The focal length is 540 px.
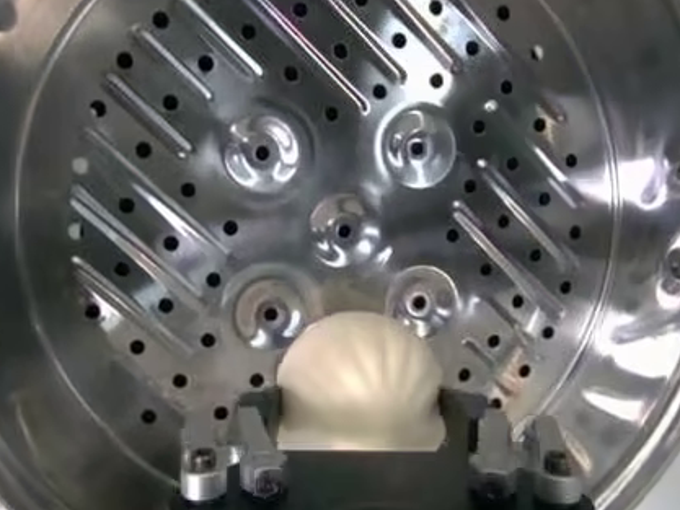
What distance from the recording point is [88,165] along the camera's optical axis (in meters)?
0.228

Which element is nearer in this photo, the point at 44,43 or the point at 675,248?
the point at 44,43

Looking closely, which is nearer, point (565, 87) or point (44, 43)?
point (44, 43)

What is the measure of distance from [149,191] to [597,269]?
0.223 meters

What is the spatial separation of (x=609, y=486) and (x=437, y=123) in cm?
17.2

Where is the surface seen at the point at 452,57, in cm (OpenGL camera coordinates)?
(5.2, 9.2, -25.2)

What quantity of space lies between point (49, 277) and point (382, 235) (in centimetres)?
14.7

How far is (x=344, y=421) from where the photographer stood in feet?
0.703

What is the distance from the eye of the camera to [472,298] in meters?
0.266

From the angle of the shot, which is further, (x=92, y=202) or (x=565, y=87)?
(x=565, y=87)

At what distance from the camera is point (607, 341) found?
26.2 centimetres

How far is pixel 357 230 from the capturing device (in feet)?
0.829

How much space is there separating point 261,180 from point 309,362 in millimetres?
84

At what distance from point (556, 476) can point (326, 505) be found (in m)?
0.063

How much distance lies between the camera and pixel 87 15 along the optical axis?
0.214m

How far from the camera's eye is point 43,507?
16.9cm

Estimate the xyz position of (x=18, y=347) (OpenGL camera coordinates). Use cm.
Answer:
(-12.2, -3.5, -20.0)

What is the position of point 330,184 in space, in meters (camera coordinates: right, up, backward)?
(-0.005, 0.032, -0.248)

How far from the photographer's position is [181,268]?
24.1cm

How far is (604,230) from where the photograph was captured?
0.898 ft

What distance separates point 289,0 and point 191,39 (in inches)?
1.79
